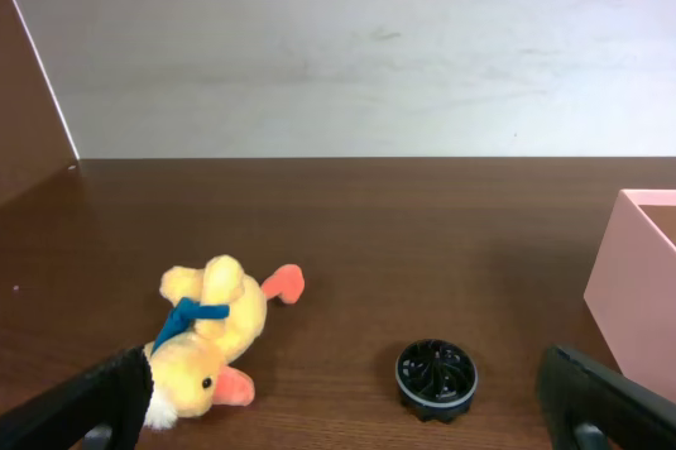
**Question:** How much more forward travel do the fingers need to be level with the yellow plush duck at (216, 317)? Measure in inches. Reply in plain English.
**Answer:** Looking down the gripper's axis, the fingertips are behind the yellow plush duck at (216, 317) by 5.6 in.

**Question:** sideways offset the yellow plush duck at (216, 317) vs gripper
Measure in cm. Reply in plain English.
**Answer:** The lateral move that lines the hand up with the yellow plush duck at (216, 317) is 8.4 cm left.

